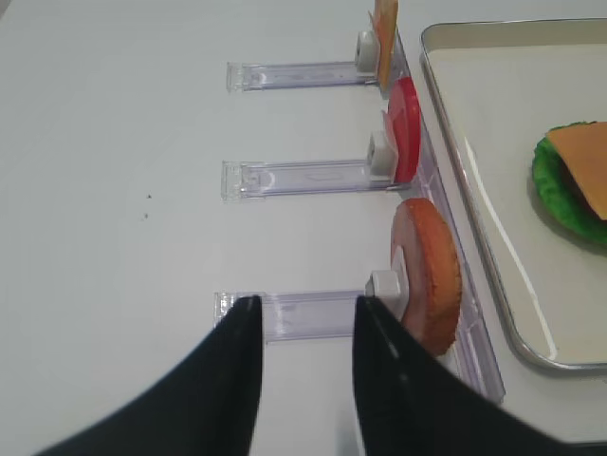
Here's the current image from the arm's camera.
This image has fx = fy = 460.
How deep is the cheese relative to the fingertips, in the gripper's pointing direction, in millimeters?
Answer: 251 millimeters
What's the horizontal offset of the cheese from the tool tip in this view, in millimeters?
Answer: 216 millimeters right
